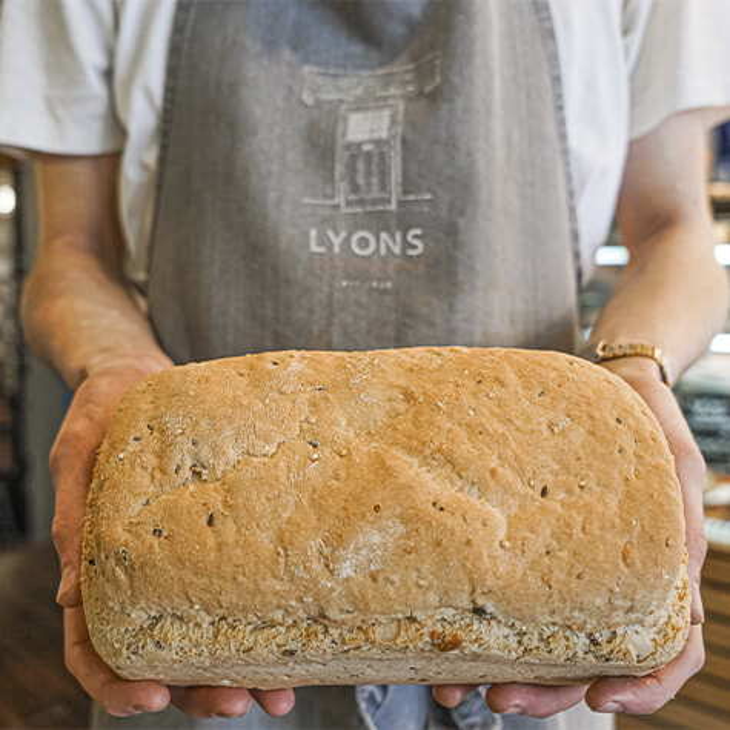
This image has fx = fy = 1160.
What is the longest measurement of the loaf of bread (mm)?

250

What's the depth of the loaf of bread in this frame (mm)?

481

